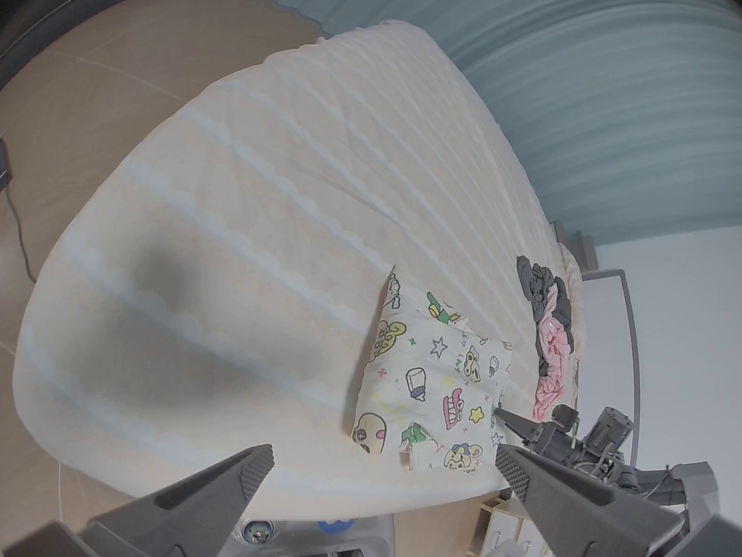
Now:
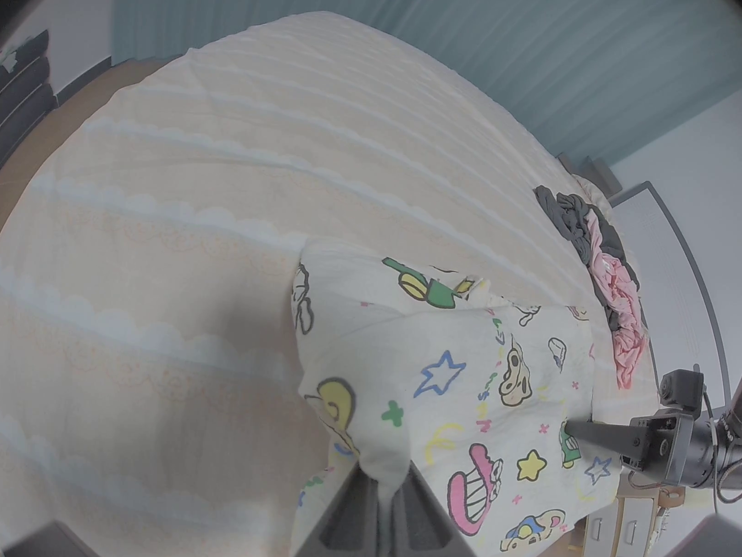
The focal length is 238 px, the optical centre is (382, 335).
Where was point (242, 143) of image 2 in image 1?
[367, 186]
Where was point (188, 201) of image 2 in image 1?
[339, 220]
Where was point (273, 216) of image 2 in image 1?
[379, 249]
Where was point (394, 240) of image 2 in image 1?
[428, 281]
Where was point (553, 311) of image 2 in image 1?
[495, 342]
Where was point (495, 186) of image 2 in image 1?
[490, 252]
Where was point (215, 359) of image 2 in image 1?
[348, 319]
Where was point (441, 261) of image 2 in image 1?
[447, 299]
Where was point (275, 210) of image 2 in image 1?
[380, 246]
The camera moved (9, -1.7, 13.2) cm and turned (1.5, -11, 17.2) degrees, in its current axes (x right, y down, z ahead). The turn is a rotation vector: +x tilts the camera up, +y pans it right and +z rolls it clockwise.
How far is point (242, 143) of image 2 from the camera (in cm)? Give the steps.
In image 1: (367, 186)
Lens distortion: too large to triangulate
Estimated depth ≈ 13.9 cm
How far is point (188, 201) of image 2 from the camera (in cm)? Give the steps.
In image 1: (339, 220)
Lens distortion: too large to triangulate
Estimated depth ≈ 11.2 cm
